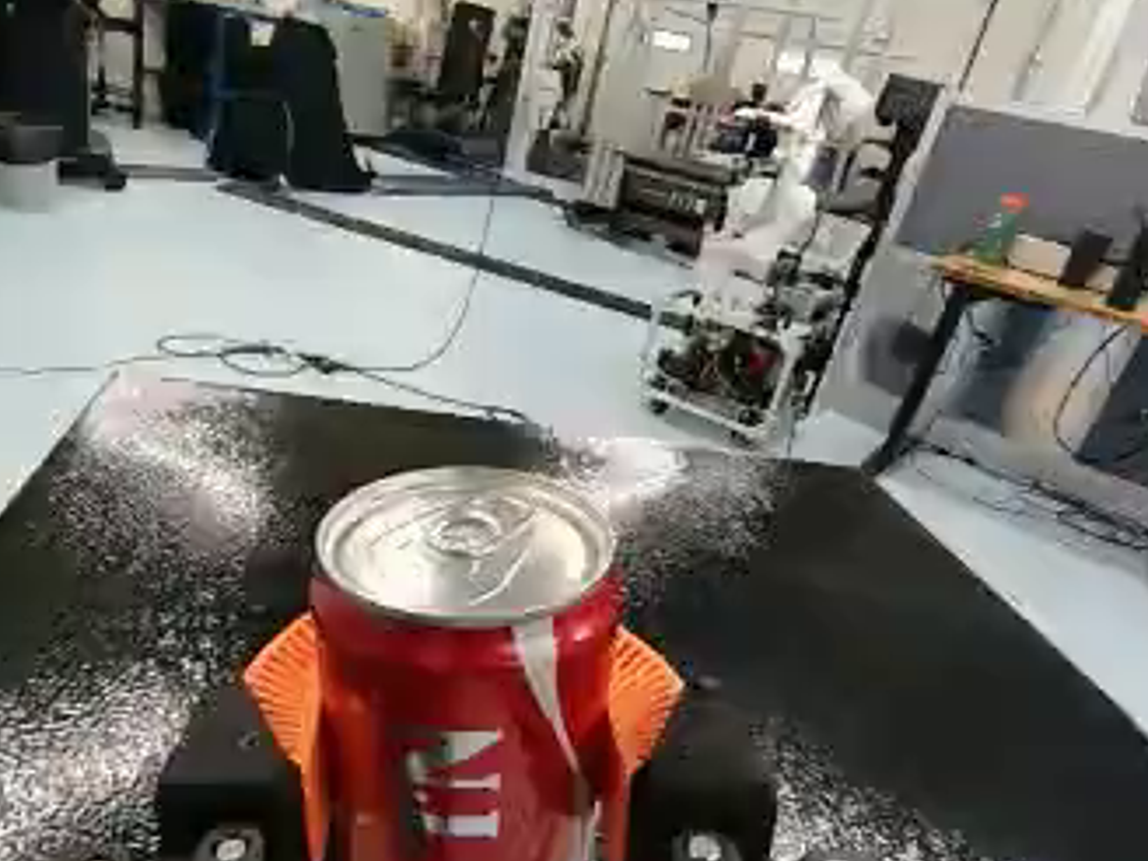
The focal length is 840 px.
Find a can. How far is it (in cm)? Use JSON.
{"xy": [453, 796], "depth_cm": 15.4}
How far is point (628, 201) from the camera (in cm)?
607.7
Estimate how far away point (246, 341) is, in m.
2.880
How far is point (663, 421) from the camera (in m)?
2.955
